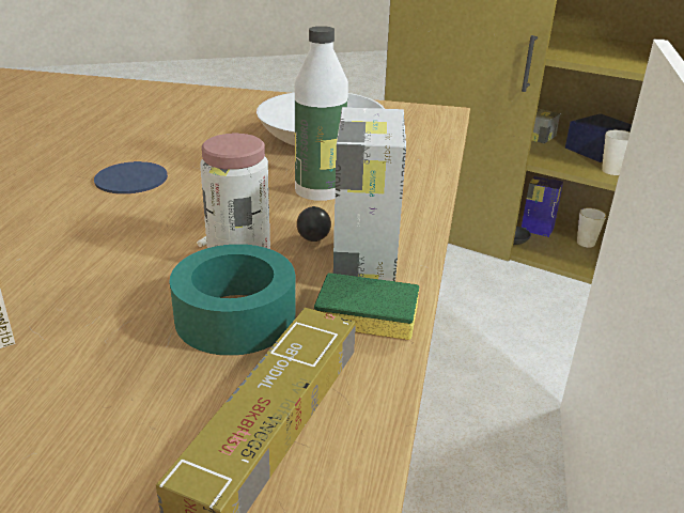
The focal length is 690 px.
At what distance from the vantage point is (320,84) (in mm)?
806

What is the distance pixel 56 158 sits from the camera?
97.5cm

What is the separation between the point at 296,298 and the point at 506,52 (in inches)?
50.53

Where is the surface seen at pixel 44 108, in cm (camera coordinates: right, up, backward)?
(-50.6, 25.2, -115.6)

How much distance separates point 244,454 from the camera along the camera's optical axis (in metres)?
0.466

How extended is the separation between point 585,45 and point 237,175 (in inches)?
57.71

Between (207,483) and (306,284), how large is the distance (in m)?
0.297

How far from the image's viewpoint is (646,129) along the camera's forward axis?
1.072m

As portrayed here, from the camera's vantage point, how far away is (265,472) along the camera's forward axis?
0.483 m

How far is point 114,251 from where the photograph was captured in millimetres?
759

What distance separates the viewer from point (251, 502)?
472mm

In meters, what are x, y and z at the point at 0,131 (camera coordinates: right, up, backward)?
(-0.533, 0.194, -1.059)

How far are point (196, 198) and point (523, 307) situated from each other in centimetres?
116.7

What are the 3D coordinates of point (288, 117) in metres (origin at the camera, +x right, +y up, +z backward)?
(-0.086, 0.221, -1.094)

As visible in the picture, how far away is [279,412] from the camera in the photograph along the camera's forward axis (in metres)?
0.503

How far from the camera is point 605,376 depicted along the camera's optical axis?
111.8 centimetres

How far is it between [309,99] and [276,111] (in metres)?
0.279

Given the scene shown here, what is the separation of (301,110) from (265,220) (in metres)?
0.178
